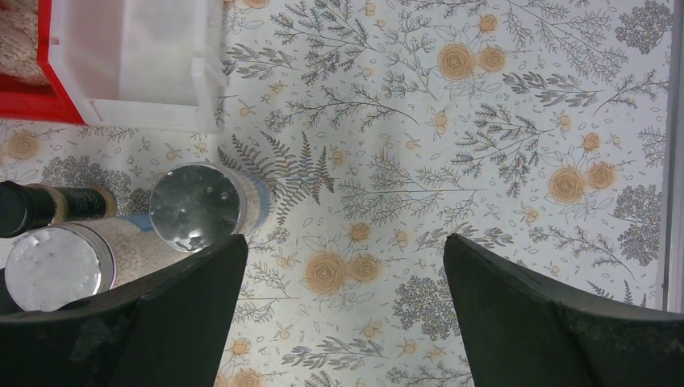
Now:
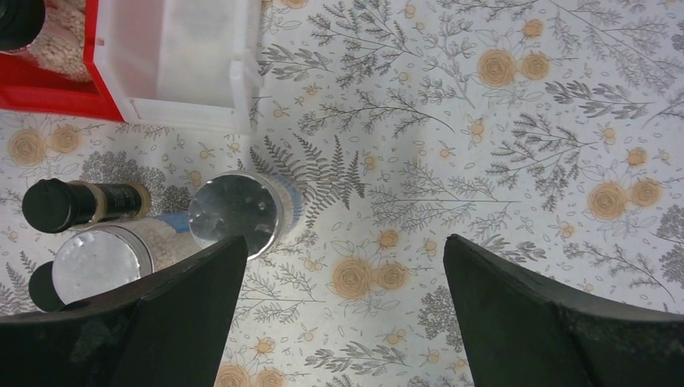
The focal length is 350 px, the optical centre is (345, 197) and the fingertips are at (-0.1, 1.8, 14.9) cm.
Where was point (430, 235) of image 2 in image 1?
[400, 226]
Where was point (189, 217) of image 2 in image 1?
[151, 210]
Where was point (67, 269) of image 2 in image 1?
[21, 270]
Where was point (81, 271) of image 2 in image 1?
[37, 270]
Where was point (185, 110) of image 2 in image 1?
[148, 109]
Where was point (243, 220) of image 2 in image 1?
[205, 211]
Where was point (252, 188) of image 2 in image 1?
[214, 177]
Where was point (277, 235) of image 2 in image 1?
[243, 227]
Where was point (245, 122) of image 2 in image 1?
[211, 120]
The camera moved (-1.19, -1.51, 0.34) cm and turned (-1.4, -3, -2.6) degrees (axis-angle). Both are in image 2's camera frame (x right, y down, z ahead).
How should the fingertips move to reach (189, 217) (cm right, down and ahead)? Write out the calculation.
In image 1: (151, 210)
Lens distortion: small
With the camera's turn undone = (151, 210) rotated by (1.4, 3, 2.6) degrees = (174, 193)
Parallax in y = 193 - 217 = -24 px
Pixels from centre = 193 - 197 = -4 px
Depth = (focal length · move down - pixels from centre · move ahead) / parallax = (350 · (-1.51) - (-4) · 0.34) / (-24) = (-528.5 - (-1.36)) / (-24) = -527.14 / (-24) = 22.0 cm
Right of the camera = (x - centre x) · depth / focal length = (189 - 345) · 22.0 / 350 = -9.8 cm
Down from the camera = (y - centre y) · depth / focal length = (217 - 197) · 22.0 / 350 = 1.3 cm
Offset = (right, down, depth) - fingertips = (-9.8, 1.3, 22.0) - (-0.1, 1.8, 14.9) = (-9.7, -0.5, 7.1) cm
Between the fingers? no
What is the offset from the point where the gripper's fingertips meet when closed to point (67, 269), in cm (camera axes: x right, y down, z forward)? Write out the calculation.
In image 1: (21, 270)
Lens distortion: small
With the camera's turn undone = (21, 270) rotated by (1.4, 3, 2.6) degrees = (52, 244)
Parallax in y = 244 - 269 = -25 px
Pixels from centre = 244 - 197 = 47 px
Depth = (focal length · move down - pixels from centre · move ahead) / parallax = (350 · (-1.51) - 47 · 0.34) / (-25) = (-528.5 - 15.98) / (-25) = -544.48 / (-25) = 21.8 cm
Right of the camera ≈ -17.6 cm
Down from the camera ≈ 4.6 cm
Offset = (right, down, depth) - fingertips = (-17.6, 4.6, 21.8) - (-0.1, 1.8, 14.9) = (-17.5, 2.8, 6.9) cm
Between the fingers? no
